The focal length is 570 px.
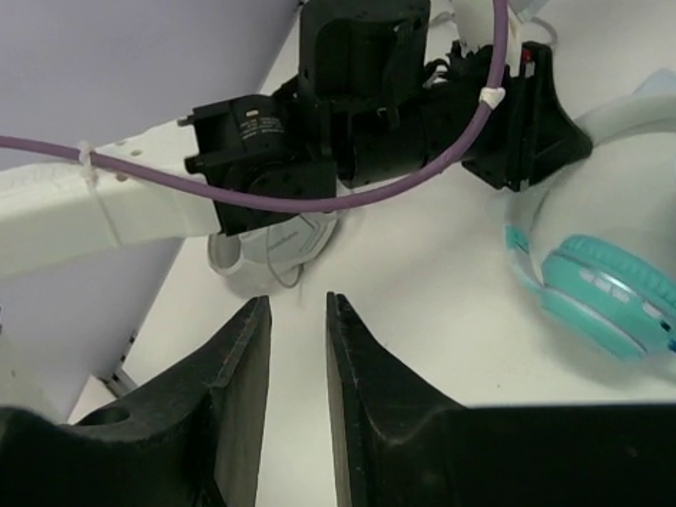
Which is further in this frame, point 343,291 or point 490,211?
point 343,291

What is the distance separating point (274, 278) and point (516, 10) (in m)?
0.369

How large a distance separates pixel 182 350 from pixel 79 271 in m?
0.218

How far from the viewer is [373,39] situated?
29.3 centimetres

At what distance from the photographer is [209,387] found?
0.277 feet

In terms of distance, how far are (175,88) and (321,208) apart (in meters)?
0.603

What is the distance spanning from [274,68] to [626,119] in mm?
544

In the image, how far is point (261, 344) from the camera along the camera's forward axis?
0.370 ft

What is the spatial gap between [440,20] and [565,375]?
0.417m

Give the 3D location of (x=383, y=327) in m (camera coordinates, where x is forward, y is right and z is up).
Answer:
(0.516, 0.040, -0.066)

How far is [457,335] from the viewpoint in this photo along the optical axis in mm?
462

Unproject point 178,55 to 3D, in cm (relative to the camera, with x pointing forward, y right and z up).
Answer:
(82.5, -23.9, 29.7)

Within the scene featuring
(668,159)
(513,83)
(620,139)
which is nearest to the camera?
(513,83)

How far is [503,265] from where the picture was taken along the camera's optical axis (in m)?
0.458

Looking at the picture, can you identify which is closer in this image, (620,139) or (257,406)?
(257,406)

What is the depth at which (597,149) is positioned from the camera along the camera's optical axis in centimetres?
44.1

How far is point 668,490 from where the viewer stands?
0.102 feet

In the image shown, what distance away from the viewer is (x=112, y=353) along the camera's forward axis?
855mm

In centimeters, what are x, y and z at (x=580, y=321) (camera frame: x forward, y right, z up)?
(33.3, 14.0, -3.9)

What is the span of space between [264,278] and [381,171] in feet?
0.931

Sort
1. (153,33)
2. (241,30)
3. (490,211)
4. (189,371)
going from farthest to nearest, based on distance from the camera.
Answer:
(241,30) > (153,33) > (490,211) > (189,371)

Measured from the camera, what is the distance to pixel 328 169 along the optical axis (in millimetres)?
329

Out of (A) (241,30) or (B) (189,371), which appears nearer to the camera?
(B) (189,371)
